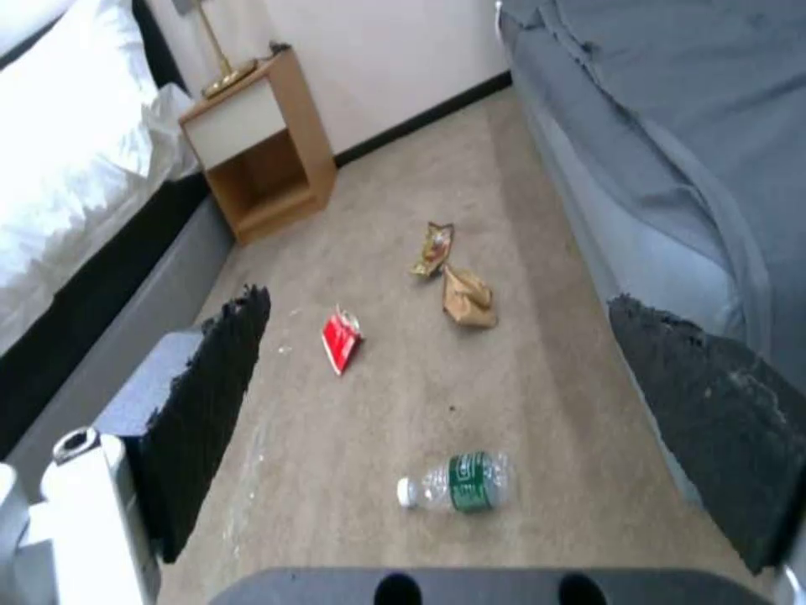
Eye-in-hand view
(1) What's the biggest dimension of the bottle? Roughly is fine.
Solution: About 184 mm.
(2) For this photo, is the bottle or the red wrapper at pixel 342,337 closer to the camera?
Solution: The bottle is closer to the camera.
